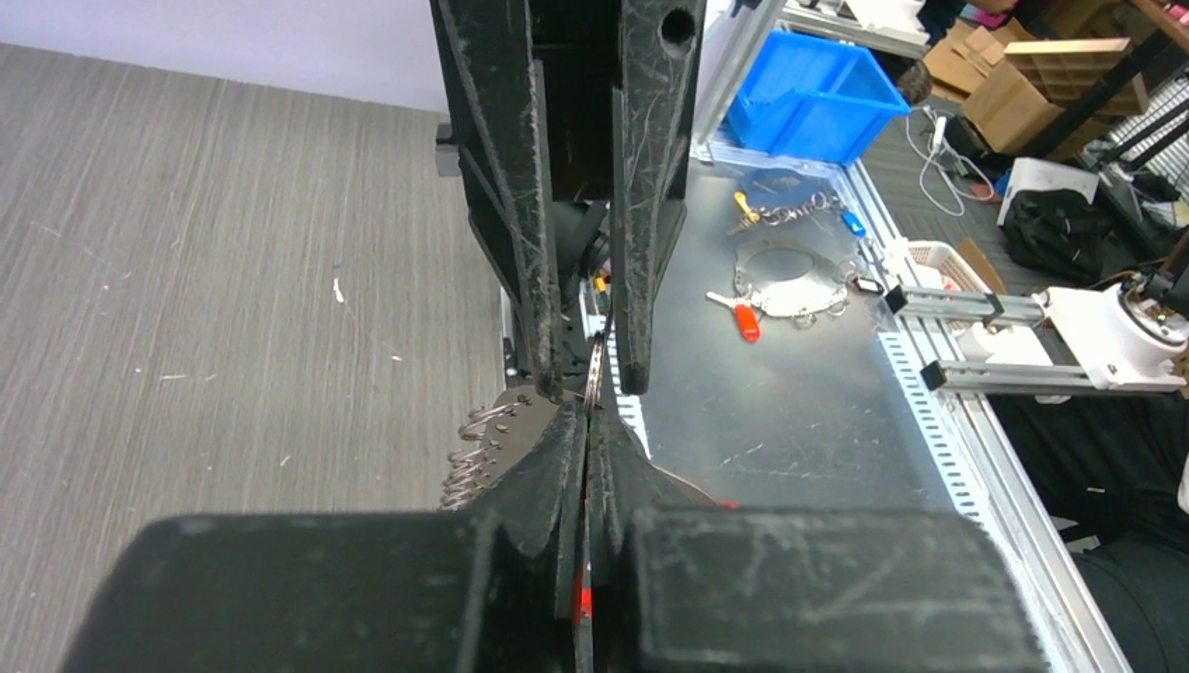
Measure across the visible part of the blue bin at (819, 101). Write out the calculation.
True size ≈ 18.2 cm
Edges: (809, 157), (834, 42)
Size in the image = √((834 − 809)² + (157 − 42)²) = 118 px
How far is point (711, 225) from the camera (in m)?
0.762
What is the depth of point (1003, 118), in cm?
283.2
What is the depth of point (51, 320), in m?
0.470
